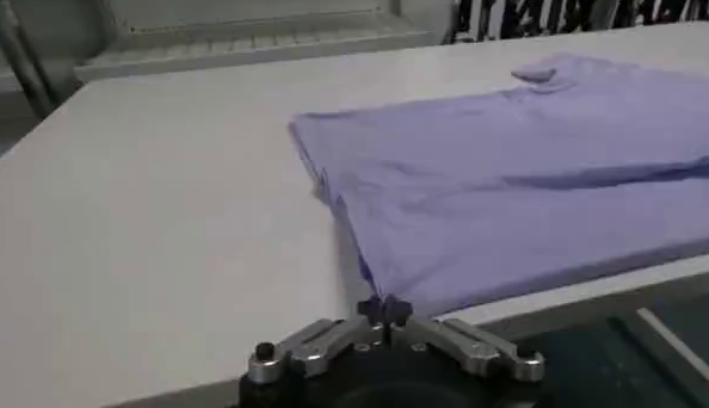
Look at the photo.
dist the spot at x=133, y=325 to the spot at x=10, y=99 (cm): 143.8
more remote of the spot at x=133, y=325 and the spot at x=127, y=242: spot at x=127, y=242
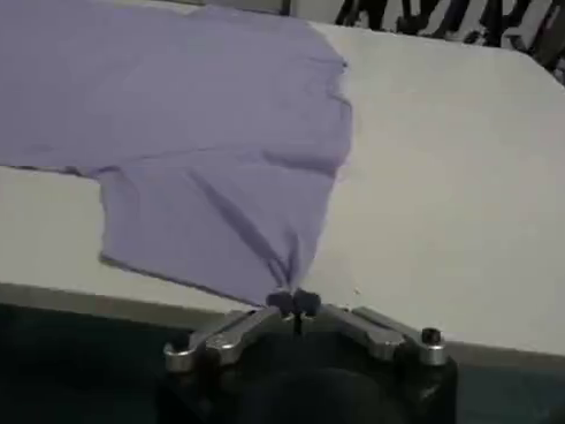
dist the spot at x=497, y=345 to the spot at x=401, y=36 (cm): 57.1
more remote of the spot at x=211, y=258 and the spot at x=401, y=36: spot at x=401, y=36
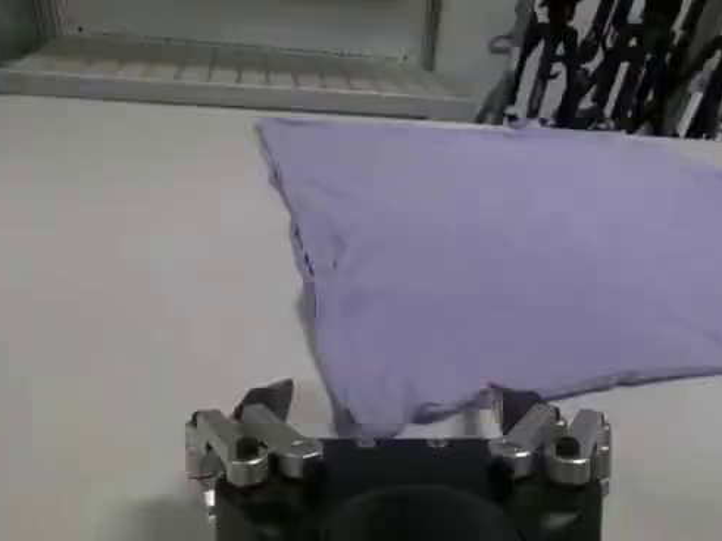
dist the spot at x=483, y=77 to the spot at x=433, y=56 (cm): 17.8
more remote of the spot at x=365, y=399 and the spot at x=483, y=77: spot at x=483, y=77
